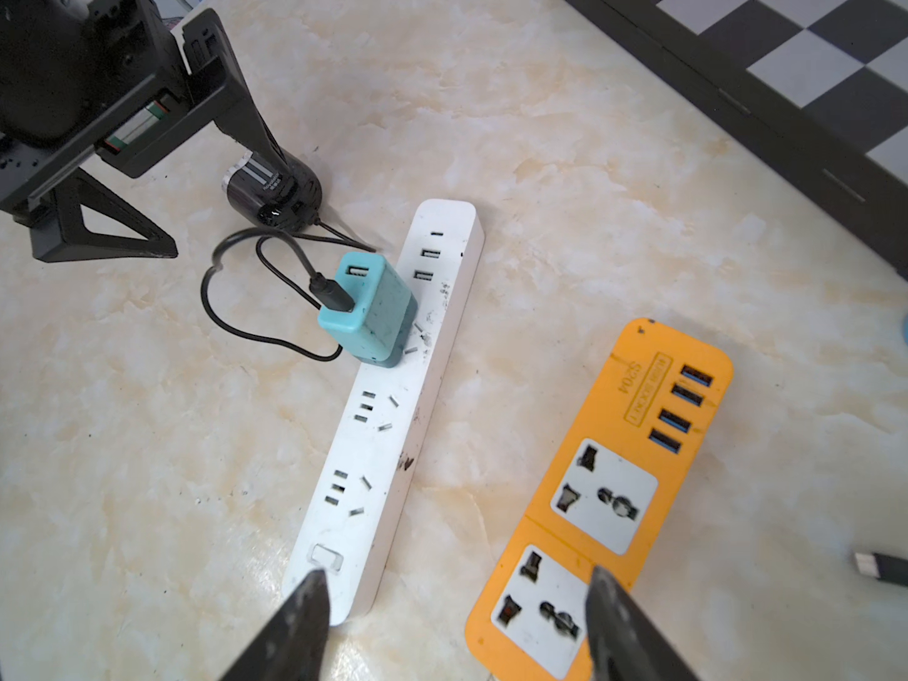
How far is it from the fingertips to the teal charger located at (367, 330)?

I estimate 126 millimetres.

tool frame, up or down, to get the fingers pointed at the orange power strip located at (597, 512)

It's down in the gripper's frame.

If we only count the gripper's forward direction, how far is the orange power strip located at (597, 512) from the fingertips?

Close to 70 millimetres.

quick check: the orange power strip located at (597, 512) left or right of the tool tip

Right.

